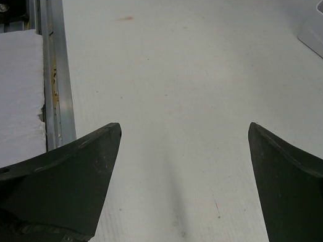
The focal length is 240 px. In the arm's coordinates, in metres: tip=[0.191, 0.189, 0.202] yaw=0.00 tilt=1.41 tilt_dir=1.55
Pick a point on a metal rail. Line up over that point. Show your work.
Metal rail: pixel (55, 68)
Spot straight below the gripper: (169, 187)
Error right in the image ≈ -0.188 m
Error up in the image ≈ 0.172 m
Image right, in the arm's axes = (cos(yaw), sin(yaw)) = (cos(0.00), sin(0.00)) = (1.000, 0.000)
Image up, in the arm's axes = (-sin(yaw), cos(yaw)) = (0.000, 1.000)
Move = error right × image right + error up × image up = -0.188 × (1.000, 0.000) + 0.172 × (0.000, 1.000) = (-0.188, 0.172) m
Goal = tip + move = (0.191, 0.189) + (-0.188, 0.172) = (0.003, 0.361) m
Distance to move = √((-0.188)² + 0.172²) = 0.255 m
Lined up to begin with (within 0.02 m)? 0.255 ≥ 0.02, so no
